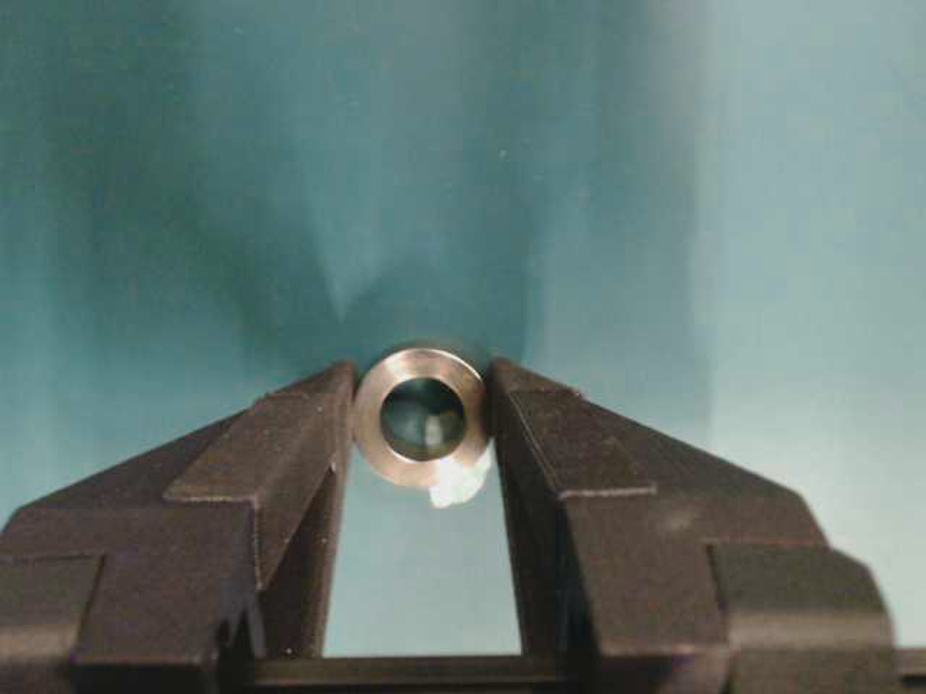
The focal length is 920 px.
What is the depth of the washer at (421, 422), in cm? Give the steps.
Actual span ≈ 2.5 cm
Edges: (421, 346), (421, 486)
Apparent span = 486 − 346 = 140 px
Depth = focal length × actual span ÷ apparent span = 920 × 2.5 ÷ 140 = 16.4 cm
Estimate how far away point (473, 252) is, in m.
0.166
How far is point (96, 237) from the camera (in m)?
0.164
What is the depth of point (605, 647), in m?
0.077
